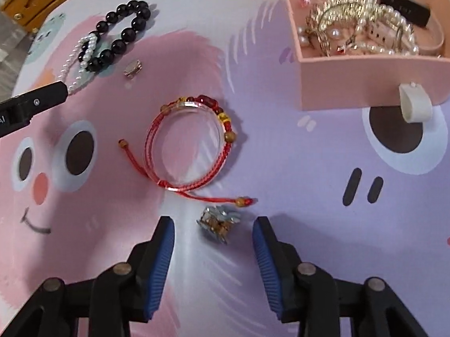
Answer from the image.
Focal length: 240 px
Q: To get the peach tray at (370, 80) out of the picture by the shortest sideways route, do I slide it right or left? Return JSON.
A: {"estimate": "right"}
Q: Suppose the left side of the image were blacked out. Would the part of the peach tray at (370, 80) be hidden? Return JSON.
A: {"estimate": "no"}
